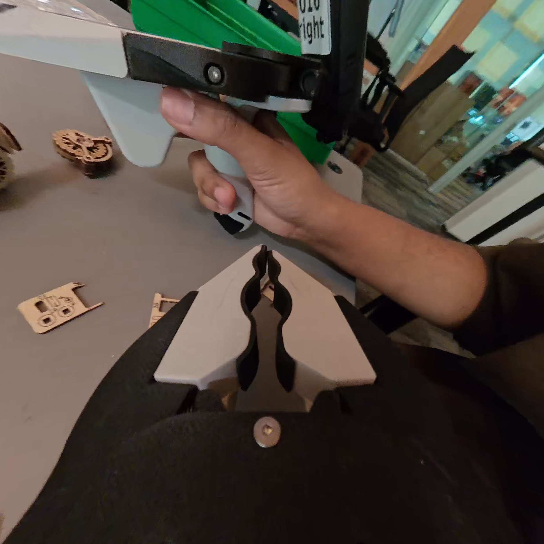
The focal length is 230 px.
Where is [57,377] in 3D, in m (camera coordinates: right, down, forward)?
(-0.110, 0.054, 0.120)

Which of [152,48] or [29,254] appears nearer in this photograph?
[152,48]

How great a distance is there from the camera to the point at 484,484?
14.7 centimetres

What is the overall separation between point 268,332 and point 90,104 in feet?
0.979

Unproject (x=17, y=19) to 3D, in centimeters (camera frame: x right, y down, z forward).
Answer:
(-10.2, -10.1, 9.4)

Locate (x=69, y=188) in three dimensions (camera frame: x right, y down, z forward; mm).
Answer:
(-157, -65, 183)

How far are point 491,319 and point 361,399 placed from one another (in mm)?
240

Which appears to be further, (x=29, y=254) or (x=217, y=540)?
(x=29, y=254)

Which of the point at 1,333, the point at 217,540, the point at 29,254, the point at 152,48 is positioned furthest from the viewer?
the point at 29,254

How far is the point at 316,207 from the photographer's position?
187 mm

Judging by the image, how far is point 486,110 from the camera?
3612 mm

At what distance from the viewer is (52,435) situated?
10.9cm

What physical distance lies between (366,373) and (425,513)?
29mm

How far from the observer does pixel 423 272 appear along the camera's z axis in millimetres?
224

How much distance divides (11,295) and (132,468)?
0.149 m

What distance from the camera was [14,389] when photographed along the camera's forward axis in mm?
112

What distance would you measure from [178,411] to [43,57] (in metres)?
0.149

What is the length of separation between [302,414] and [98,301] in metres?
0.150

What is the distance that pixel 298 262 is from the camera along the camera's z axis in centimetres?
25.3

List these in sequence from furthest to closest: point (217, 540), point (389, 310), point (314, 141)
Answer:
1. point (389, 310)
2. point (314, 141)
3. point (217, 540)

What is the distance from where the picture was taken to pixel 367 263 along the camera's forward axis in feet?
0.759

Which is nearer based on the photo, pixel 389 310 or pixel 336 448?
pixel 336 448

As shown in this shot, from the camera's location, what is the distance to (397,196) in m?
2.706
